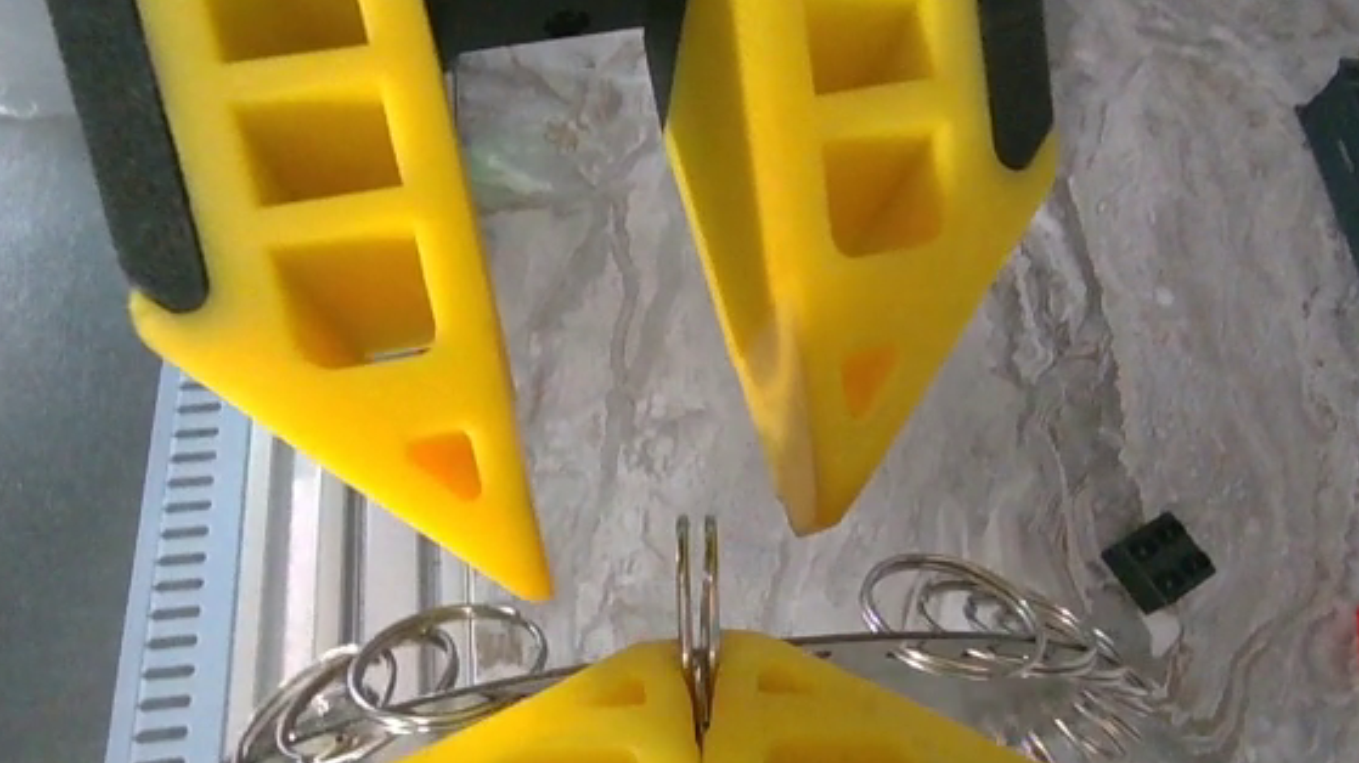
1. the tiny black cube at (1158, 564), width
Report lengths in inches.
A grasp on the tiny black cube at (1158, 564) requires a jaw opening of about 1.4 inches.
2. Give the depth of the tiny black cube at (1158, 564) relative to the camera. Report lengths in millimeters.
The estimated depth of the tiny black cube at (1158, 564) from the camera is 406 millimeters.
